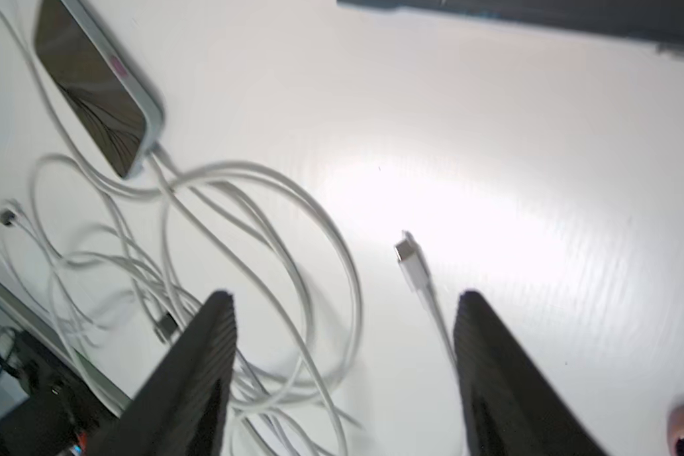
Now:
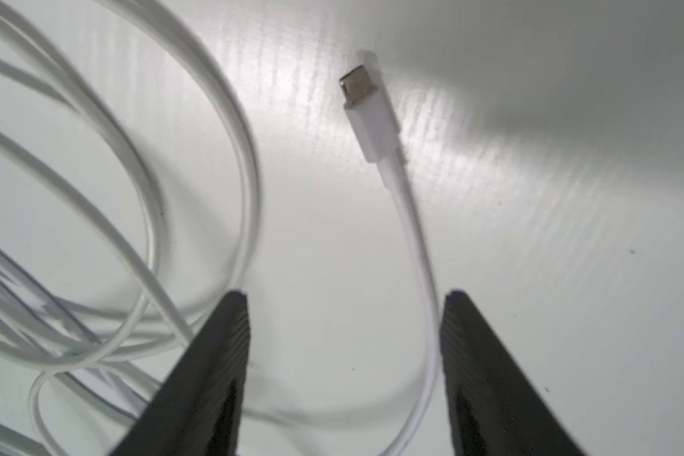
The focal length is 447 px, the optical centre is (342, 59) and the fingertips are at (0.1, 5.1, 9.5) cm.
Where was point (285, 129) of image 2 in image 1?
[373, 272]
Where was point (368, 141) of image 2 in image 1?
[410, 279]
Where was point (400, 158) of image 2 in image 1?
[430, 291]
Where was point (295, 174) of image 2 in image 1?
[379, 298]
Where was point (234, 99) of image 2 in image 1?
[348, 252]
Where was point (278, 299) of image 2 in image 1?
[374, 379]
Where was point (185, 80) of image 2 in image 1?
[325, 240]
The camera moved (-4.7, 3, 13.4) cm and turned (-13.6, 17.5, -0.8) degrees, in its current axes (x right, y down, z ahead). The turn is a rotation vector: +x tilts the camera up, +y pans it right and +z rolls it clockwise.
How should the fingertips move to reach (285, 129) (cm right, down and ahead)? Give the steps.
Same point in image 1: (373, 272)
Lens distortion: small
Corrected for the turn = (373, 272) rotated by (13.6, -17.5, 0.8) degrees = (235, 156)
Disparity in x = 235 - 285 = -50 px
Pixels from centre = 235 - 342 = -107 px
Depth = (focal length * move right - pixels from centre * move ahead) / disparity = (447 * (-4.7) - (-107) * 13.4) / (-50) = (-2100.9 - (-1433.8)) / (-50) = -667.1 / (-50) = 13.3 cm
Right of the camera = (x - centre x) * depth / focal length = (285 - 342) * 13.3 / 447 = -1.7 cm
Down from the camera = (y - centre y) * depth / focal length = (129 - 59) * 13.3 / 447 = 2.1 cm
Offset = (right, down, depth) - fingertips = (-1.7, 2.1, 13.3) - (0.1, 5.1, 9.5) = (-1.8, -3.0, 3.8) cm
Between the fingers? no
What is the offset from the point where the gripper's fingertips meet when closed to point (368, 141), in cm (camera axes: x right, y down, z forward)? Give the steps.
Same point in image 1: (410, 279)
Lens distortion: small
Corrected for the turn = (410, 279) rotated by (13.6, -17.5, 0.8) degrees = (270, 159)
Disparity in x = 270 - 368 = -98 px
Pixels from centre = 270 - 342 = -72 px
Depth = (focal length * move right - pixels from centre * move ahead) / disparity = (447 * (-4.7) - (-72) * 13.4) / (-98) = (-2100.9 - (-964.8)) / (-98) = -1136.1 / (-98) = 11.6 cm
Right of the camera = (x - centre x) * depth / focal length = (368 - 342) * 11.6 / 447 = 0.7 cm
Down from the camera = (y - centre y) * depth / focal length = (141 - 59) * 11.6 / 447 = 2.1 cm
Offset = (right, down, depth) - fingertips = (0.7, 2.1, 11.6) - (0.1, 5.1, 9.5) = (0.6, -3.0, 2.1) cm
Between the fingers? no
